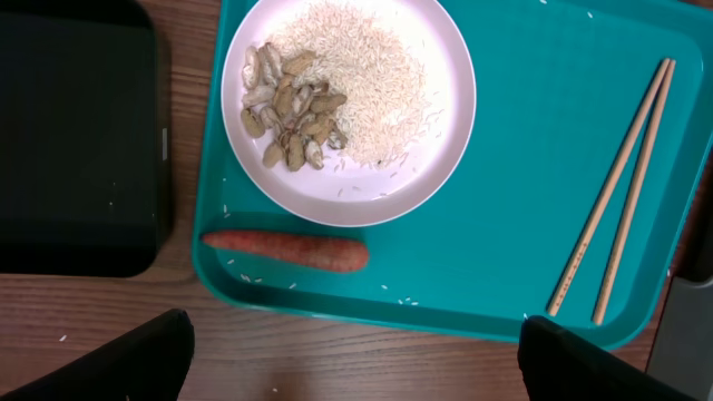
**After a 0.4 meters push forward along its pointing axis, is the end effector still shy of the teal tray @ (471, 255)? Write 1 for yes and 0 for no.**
0

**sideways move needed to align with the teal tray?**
From here, 0.100 meters to the right.

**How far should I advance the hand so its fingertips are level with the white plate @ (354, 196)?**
About 0.195 meters, forward only.

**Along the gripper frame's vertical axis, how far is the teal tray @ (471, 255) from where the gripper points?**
The up/down move of the end effector in its own frame that lines it up with the teal tray @ (471, 255) is 0.111 meters down.

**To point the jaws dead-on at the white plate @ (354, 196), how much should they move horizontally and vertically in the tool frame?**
Move 0.002 meters to the left and 0.054 meters down.

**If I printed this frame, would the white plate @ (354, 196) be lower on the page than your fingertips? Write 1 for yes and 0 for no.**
0.

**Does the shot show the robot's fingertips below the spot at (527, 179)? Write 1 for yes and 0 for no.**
1.

